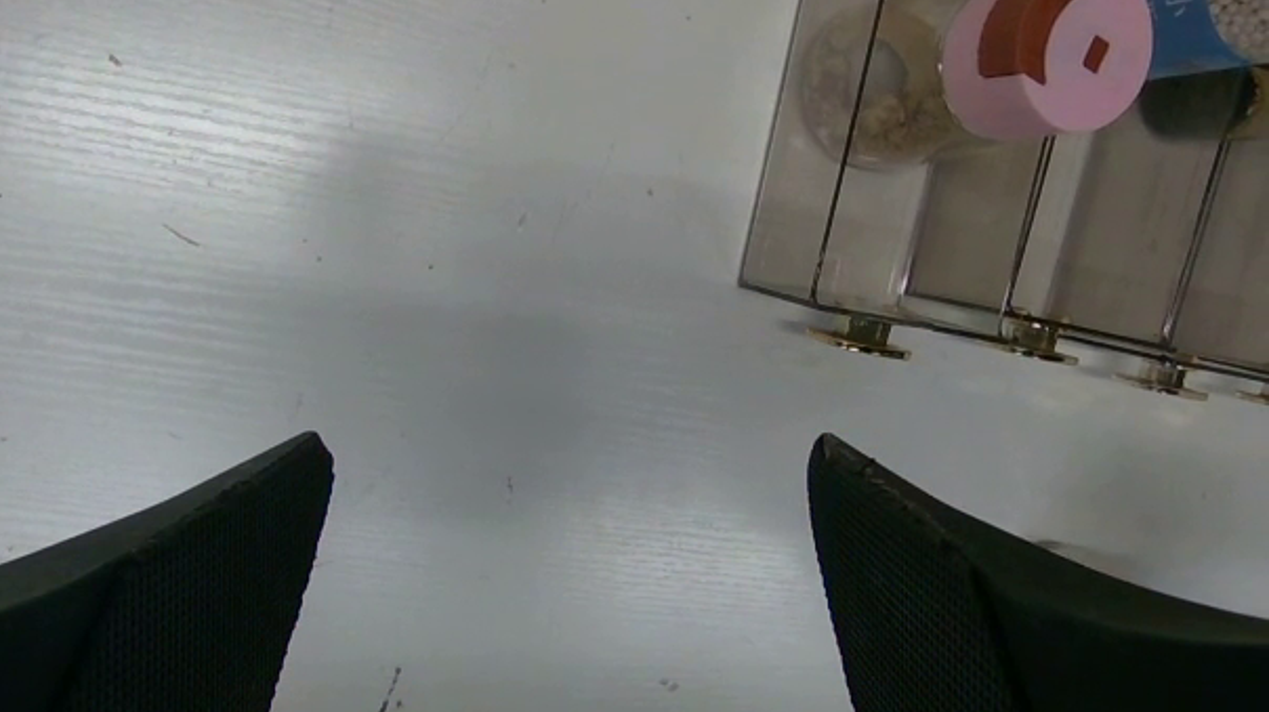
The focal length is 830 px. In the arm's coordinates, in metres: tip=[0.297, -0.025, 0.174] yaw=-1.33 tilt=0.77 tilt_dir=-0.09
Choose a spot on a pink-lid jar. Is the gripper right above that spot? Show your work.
Pink-lid jar: pixel (1043, 55)
Where the gripper would land: (450, 328)
Error right in the picture ≈ 0.151 m
Error up in the picture ≈ 0.086 m
Picture right, in the arm's axes = (cos(yaw), sin(yaw)) = (cos(-1.33), sin(-1.33)) = (0.238, -0.971)
Picture up, in the arm's axes = (-sin(yaw), cos(yaw)) = (0.971, 0.238)
Move = error right × picture right + error up × picture up = 0.151 × (0.238, -0.971) + 0.086 × (0.971, 0.238) = (0.119, -0.126) m
New position = tip + move = (0.297, -0.025) + (0.119, -0.126) = (0.416, -0.151) m
Distance to move = √(0.119² + (-0.126)²) = 0.173 m
Lined up (within 0.02 m)? 0.173 ≥ 0.02, so no
